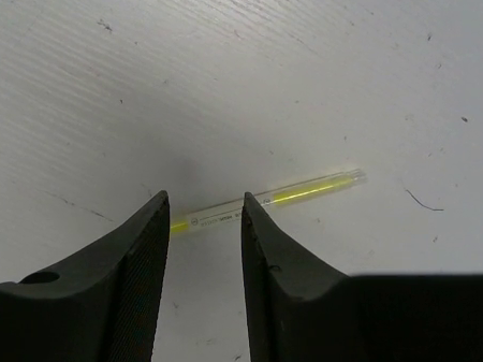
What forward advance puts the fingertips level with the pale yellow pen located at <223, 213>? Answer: 4.1 cm
